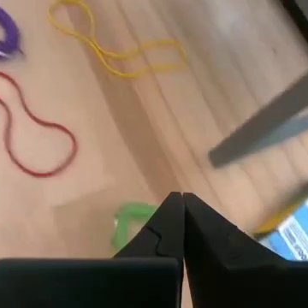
Has point (217, 39) got more than 0.6 metres of space between it and the camera? -> No
Is the distance from the camera to point (197, 15) smaller than the distance from the camera to point (258, 147)? -> No
Figure out the depth difference between point (282, 155) and the closer point (184, 226)
Tell me briefly. -> Estimated 0.176 metres.
